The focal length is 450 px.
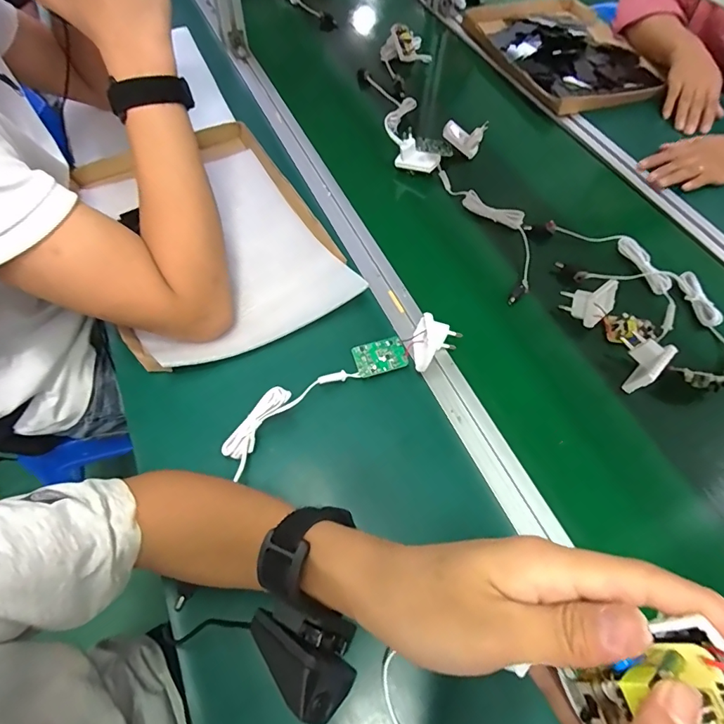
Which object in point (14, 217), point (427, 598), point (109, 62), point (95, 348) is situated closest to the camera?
point (427, 598)

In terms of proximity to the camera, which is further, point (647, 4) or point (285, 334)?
point (647, 4)

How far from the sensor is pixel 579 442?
48.4 centimetres

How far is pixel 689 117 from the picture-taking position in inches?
28.91

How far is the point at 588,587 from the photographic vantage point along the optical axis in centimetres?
17.0

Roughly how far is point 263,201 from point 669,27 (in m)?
0.84

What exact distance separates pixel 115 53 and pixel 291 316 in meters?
0.28

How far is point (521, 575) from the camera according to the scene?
175 mm

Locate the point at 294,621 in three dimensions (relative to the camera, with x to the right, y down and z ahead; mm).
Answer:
(-36, 137, 237)

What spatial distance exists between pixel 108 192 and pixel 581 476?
719 millimetres

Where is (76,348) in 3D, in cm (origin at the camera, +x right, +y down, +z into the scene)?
(-38.7, -1.9, 60.8)

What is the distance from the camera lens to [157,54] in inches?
15.10

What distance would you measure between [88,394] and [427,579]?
593mm

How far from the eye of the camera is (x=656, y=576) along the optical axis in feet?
0.55

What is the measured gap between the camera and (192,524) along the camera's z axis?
0.951 feet

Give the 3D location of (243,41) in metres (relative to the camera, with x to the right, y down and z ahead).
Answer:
(-0.214, -0.579, 0.808)

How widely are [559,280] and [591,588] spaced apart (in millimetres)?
480

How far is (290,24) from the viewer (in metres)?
1.05

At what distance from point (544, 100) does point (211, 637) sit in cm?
88.5

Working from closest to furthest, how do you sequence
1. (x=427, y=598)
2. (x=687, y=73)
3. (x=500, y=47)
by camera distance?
(x=427, y=598) < (x=687, y=73) < (x=500, y=47)

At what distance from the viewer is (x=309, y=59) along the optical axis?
3.684ft

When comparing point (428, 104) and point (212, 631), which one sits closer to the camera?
point (212, 631)
